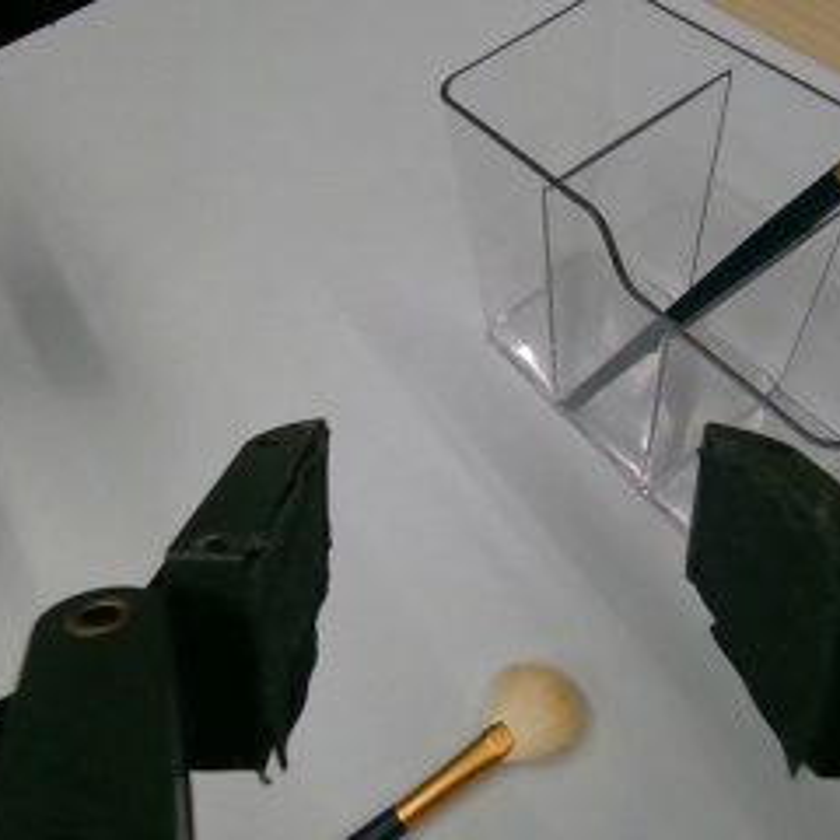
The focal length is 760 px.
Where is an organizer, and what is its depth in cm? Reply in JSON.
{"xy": [642, 138], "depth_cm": 18.1}
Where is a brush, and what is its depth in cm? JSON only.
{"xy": [533, 729], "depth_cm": 19.6}
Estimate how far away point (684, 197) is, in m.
0.213
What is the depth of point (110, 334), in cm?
30.8
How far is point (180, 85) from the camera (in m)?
0.388
